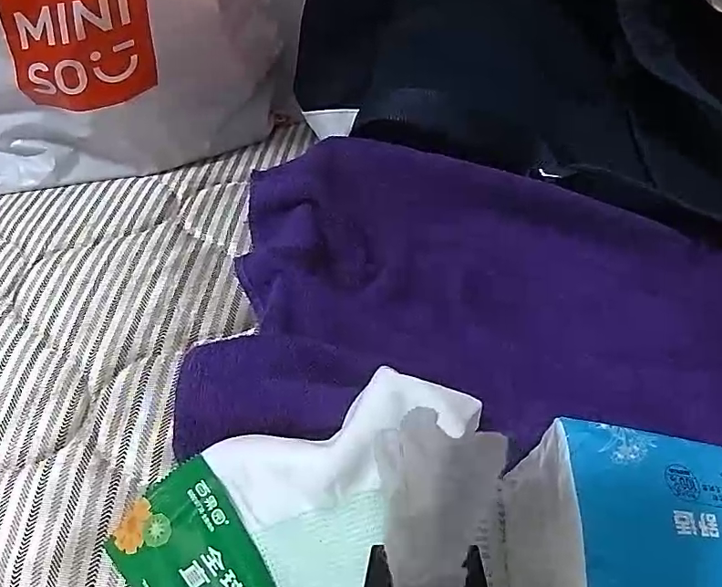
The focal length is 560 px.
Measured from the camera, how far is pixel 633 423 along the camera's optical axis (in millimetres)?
262

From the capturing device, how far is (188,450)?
0.680 ft

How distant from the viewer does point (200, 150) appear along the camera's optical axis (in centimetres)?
37.1

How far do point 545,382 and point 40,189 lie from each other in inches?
13.53

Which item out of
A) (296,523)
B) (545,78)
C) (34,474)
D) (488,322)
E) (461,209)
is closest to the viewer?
(296,523)

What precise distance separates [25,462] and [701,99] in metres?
0.424

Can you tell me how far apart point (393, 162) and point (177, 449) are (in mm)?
222

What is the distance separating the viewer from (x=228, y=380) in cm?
20.2

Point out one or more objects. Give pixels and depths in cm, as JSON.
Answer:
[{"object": "green fruit bag", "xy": [221, 562], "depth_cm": 15.9}, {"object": "blue tissue pack", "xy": [686, 526], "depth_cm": 15.6}, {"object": "white Miniso bag", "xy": [85, 15], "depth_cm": 24.5}, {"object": "white plastic wrapper", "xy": [431, 508], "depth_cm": 9.9}, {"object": "dark navy garment", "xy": [550, 15], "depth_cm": 36.9}, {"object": "purple towel", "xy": [504, 298], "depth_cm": 31.2}]

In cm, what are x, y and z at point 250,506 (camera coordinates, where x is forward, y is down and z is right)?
(16.8, 6.7, -3.7)

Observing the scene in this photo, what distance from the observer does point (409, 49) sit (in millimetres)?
386

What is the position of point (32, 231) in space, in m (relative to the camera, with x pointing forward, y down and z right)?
(0.307, -0.049, -0.204)

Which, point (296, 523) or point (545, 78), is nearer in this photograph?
point (296, 523)

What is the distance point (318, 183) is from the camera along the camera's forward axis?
0.995ft

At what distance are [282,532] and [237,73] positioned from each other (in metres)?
0.294

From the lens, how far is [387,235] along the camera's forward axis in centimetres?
33.2

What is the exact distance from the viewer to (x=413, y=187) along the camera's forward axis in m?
0.353

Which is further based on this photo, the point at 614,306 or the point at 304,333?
the point at 614,306
